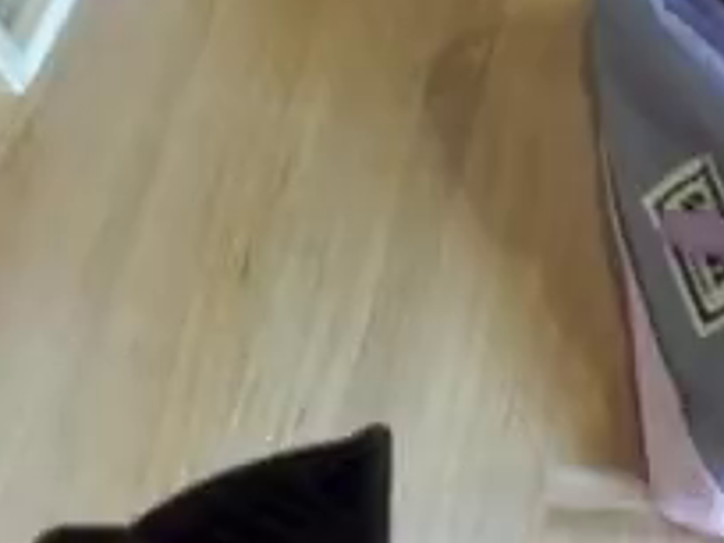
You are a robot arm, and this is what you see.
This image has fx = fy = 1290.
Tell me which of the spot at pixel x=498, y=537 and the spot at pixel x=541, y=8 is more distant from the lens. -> The spot at pixel x=541, y=8.
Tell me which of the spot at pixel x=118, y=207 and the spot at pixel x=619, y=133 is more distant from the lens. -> The spot at pixel x=118, y=207.
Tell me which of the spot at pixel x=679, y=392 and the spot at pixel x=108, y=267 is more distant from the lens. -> The spot at pixel x=108, y=267.
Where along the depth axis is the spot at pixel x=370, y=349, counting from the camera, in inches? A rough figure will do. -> Approximately 14 in.
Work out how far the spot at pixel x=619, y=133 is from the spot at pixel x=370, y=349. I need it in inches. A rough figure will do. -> Approximately 4 in.
